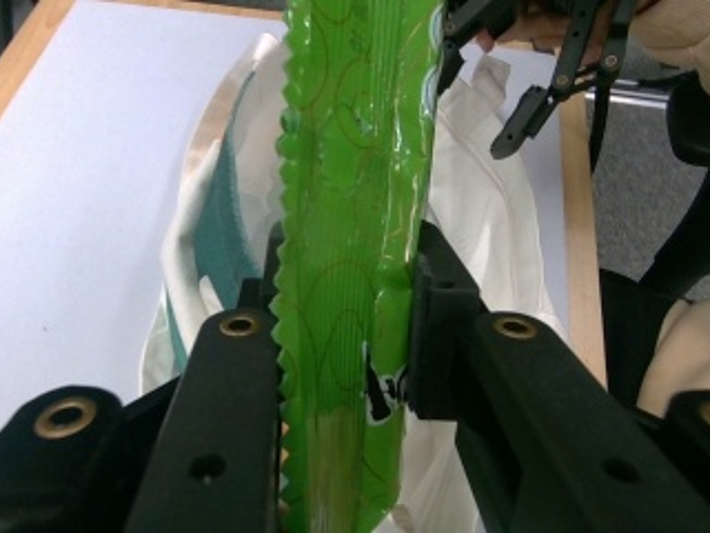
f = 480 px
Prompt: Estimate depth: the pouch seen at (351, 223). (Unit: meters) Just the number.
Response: 0.080

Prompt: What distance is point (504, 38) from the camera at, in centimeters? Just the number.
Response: 31.0

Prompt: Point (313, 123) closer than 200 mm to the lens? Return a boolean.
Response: True

